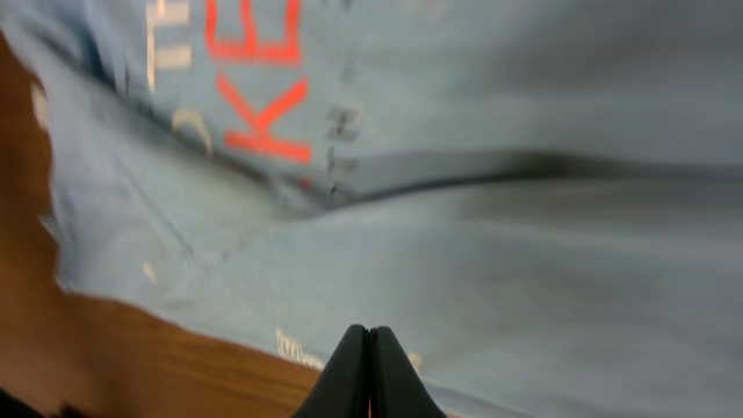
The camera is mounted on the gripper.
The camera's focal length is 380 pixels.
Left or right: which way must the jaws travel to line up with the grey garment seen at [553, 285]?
right
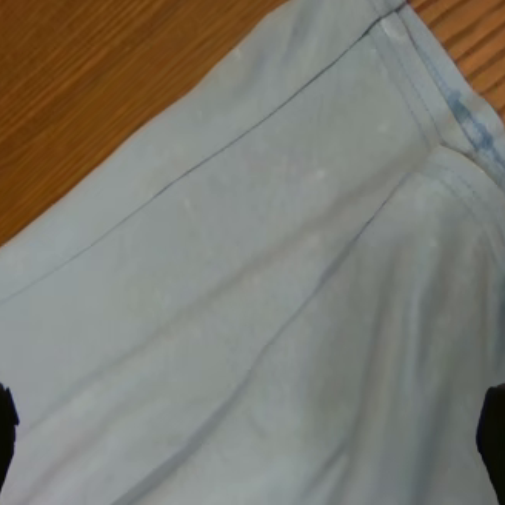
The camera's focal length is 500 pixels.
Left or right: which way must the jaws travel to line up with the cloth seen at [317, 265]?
right
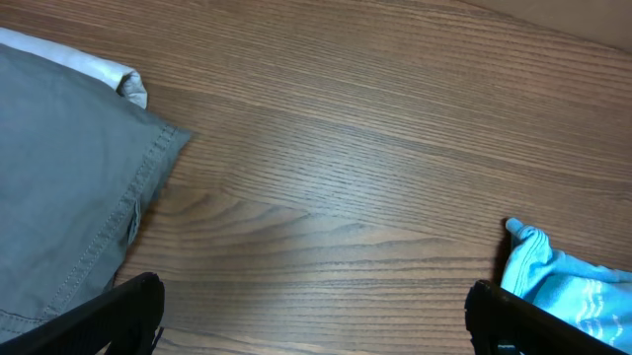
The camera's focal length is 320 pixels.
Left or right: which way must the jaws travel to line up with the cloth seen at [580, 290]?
right
